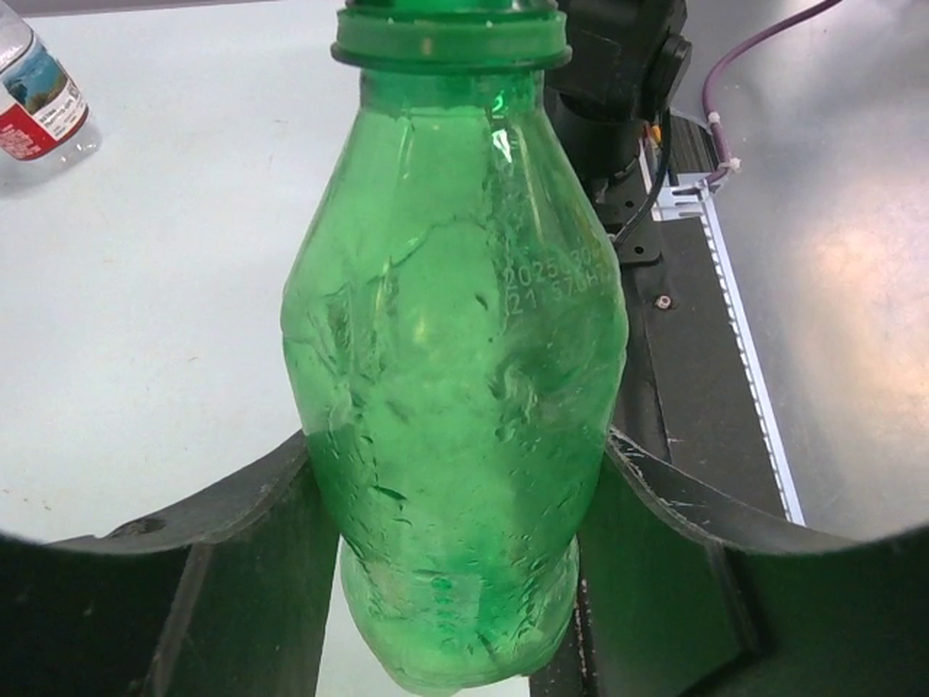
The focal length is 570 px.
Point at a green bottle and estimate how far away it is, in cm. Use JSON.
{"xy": [453, 318], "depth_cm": 8.1}
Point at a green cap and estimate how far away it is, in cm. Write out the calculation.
Position in the image: (385, 35)
Endpoints: (337, 36), (565, 36)
Size in pixels = 565 - 337 = 228 px
True size ≈ 3.1 cm
Distance from the camera = focal length · true size / size in pixels = 570 · 3.1 / 228 = 7.8 cm
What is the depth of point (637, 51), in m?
0.30
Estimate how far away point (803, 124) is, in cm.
44.8
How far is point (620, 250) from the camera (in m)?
0.39
